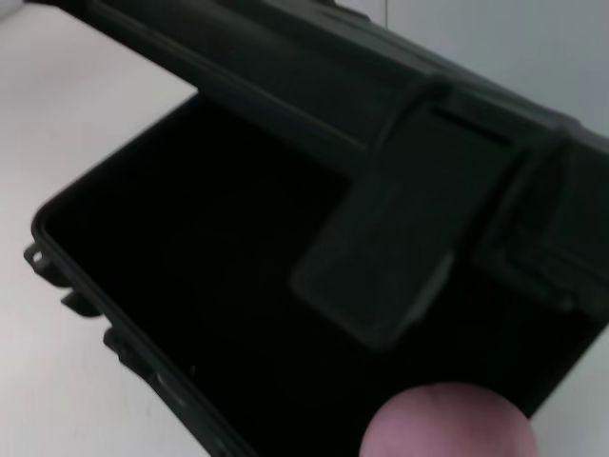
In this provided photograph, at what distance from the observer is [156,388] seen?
13.67 inches

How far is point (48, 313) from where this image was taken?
41.0 cm

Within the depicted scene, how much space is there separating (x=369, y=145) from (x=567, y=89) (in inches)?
13.92

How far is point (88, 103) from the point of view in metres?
0.55

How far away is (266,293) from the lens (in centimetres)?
37.7

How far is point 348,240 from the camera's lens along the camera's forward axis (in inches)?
4.73

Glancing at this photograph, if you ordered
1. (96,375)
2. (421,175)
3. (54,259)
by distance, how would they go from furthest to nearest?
1. (96,375)
2. (54,259)
3. (421,175)

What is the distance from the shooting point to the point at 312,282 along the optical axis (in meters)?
0.12

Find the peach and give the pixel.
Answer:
(452, 424)

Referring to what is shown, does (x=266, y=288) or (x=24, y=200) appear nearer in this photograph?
(x=266, y=288)

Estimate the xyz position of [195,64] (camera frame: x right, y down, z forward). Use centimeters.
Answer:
(-2.7, -4.6, 17.2)

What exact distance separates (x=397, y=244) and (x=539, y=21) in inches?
15.07

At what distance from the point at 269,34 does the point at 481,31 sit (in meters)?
0.34

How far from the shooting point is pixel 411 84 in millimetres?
137

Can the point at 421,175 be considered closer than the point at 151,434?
Yes

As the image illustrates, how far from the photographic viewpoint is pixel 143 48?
0.18m

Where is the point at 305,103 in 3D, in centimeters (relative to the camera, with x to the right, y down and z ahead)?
(0.4, -3.1, 15.1)

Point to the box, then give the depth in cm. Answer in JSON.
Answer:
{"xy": [209, 276], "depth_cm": 38.7}

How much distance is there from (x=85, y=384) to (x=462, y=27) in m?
0.37
